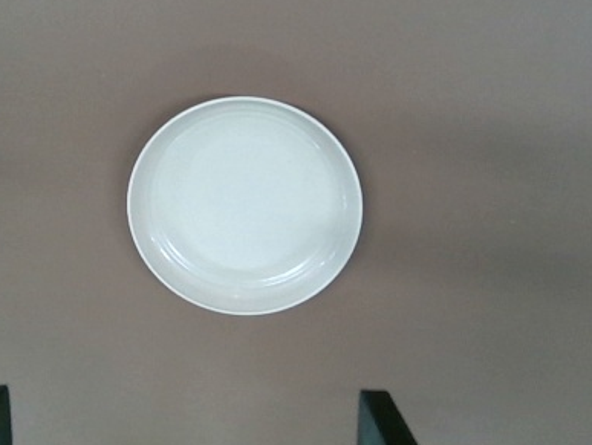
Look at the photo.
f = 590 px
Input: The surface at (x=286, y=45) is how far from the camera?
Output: It's about 47.2 cm away.
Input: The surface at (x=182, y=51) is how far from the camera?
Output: It's about 47.1 cm away.
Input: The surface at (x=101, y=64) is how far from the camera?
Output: It's about 47.2 cm away.
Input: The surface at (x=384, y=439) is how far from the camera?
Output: It's about 12.8 cm away.
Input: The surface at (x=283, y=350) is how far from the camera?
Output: It's about 58.5 cm away.
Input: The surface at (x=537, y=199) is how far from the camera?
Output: It's about 53.0 cm away.
